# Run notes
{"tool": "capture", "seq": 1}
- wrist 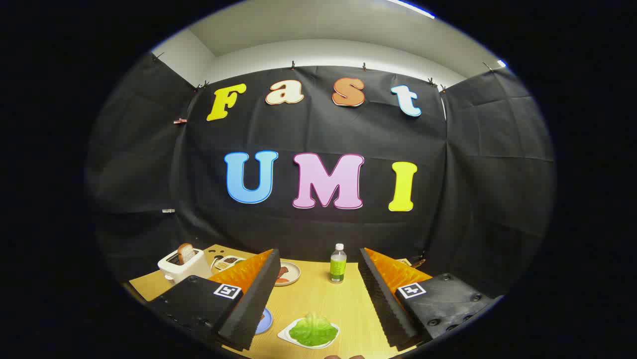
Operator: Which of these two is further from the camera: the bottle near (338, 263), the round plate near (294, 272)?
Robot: The round plate.
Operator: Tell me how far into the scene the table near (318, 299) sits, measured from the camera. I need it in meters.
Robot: 0.458 m.
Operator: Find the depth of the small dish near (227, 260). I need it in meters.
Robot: 0.648 m.
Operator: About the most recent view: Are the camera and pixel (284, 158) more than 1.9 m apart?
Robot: Nope.
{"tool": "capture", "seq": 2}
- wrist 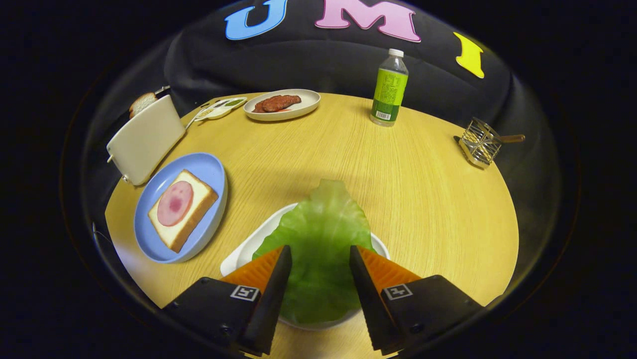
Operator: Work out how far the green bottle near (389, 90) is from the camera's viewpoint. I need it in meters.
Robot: 0.246 m.
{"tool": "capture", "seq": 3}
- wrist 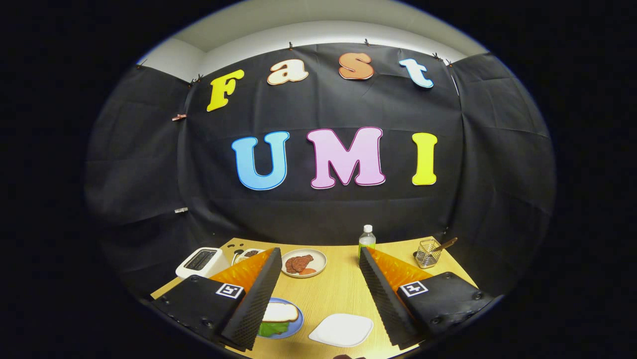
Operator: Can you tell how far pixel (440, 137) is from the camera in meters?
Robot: 0.643 m.
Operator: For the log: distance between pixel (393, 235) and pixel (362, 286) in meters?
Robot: 0.416 m.
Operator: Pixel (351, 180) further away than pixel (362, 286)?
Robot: Yep.
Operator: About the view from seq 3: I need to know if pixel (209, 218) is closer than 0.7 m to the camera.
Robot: Nope.
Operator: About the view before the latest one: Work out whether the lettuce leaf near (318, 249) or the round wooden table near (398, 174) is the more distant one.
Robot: The round wooden table.
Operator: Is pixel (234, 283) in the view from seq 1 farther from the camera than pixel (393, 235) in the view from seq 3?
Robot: Nope.
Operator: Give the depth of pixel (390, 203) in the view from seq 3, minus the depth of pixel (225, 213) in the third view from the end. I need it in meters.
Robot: -0.120 m.
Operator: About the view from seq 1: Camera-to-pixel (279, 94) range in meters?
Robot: 0.817 m.
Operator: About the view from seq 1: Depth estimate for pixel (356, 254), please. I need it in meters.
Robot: 0.811 m.
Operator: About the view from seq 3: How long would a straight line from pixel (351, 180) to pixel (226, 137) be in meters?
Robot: 0.756 m.
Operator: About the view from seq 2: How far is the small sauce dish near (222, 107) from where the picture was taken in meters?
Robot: 0.402 m.
